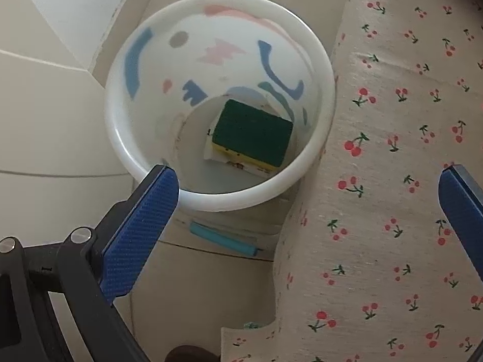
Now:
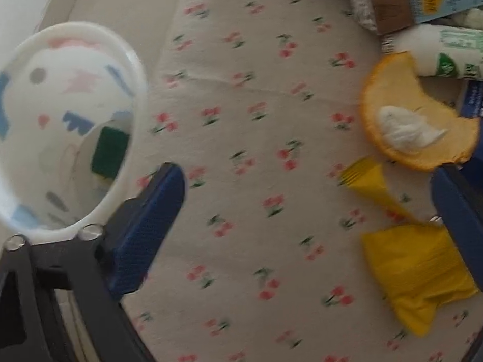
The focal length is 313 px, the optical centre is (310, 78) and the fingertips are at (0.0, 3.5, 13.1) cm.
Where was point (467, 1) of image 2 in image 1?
out of view
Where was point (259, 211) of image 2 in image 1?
[439, 173]
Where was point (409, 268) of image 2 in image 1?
out of view
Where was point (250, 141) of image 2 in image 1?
[431, 118]
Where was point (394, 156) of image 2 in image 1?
out of view
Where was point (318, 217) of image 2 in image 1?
[477, 179]
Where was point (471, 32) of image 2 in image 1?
out of view
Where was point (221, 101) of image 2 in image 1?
[408, 84]
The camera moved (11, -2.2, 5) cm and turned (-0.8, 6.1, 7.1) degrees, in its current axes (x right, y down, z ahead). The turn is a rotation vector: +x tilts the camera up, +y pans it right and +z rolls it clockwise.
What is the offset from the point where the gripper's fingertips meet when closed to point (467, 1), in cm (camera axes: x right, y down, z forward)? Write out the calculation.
Match in image 1: out of view, so can't triangulate
Depth: about 20.4 cm
Right of the camera: about 11.5 cm
Down from the camera: about -5.7 cm
Offset = (right, down, depth) - fingertips = (11.5, -5.7, 20.4) - (0.0, 3.5, 13.1) = (11.5, -9.2, 7.3) cm
Is that point where the fingertips would close? no
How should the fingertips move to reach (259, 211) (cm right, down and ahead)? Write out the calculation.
Match in image 1: (439, 173)
Lens distortion: too large to triangulate
Depth: about 16.9 cm
Right of the camera: about -2.9 cm
Down from the camera: about 7.7 cm
Offset = (right, down, depth) - fingertips = (-2.9, 7.7, 16.9) - (0.0, 3.5, 13.1) = (-2.9, 4.2, 3.8) cm
Is that point where the fingertips would close? no
